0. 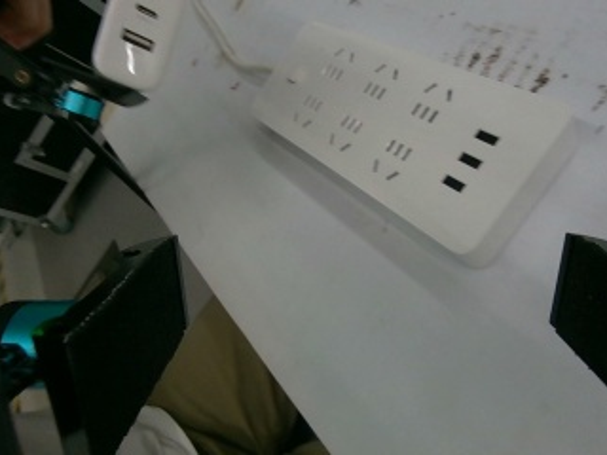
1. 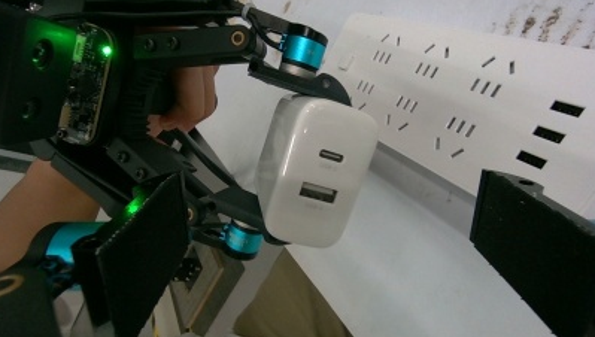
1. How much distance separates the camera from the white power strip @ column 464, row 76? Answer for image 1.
It's 194 millimetres away.
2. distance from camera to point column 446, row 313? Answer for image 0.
215 millimetres from the camera.
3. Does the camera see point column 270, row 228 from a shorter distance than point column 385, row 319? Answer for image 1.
Yes
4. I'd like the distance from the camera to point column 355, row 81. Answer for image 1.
Roughly 258 millimetres.
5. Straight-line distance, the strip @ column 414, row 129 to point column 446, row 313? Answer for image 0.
Approximately 103 millimetres.
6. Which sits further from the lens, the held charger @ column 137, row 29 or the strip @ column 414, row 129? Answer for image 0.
the strip
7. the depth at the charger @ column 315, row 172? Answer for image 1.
101 millimetres from the camera.
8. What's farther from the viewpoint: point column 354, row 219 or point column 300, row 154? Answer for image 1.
Point column 354, row 219, by depth.
